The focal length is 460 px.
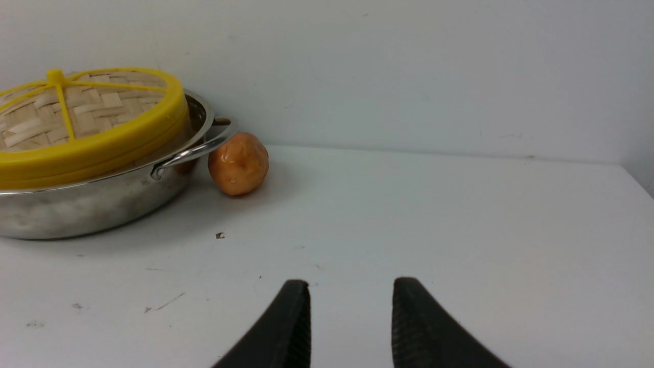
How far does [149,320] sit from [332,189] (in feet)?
0.770

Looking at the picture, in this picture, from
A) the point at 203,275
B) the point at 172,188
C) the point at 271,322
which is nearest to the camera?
the point at 271,322

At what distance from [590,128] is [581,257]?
0.211 meters

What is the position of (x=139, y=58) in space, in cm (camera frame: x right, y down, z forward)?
(-24.6, -16.7, 57.9)

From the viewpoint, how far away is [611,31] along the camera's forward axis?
0.490 metres

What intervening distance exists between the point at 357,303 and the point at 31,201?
0.885ft

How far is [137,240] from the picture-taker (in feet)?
1.404

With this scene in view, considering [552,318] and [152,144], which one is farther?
[152,144]

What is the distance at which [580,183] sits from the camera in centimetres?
52.5

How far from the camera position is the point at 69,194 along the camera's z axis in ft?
1.231

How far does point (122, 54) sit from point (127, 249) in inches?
11.32

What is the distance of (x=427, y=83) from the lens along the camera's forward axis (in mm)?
548

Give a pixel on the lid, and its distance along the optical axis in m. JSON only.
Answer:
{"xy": [76, 123], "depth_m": 0.422}

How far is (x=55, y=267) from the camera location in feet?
1.291

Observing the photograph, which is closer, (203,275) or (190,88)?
(203,275)

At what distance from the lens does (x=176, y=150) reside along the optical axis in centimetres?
42.5

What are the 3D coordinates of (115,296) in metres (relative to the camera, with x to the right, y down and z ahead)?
(-0.173, 0.082, 0.364)

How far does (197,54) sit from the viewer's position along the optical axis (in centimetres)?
56.7
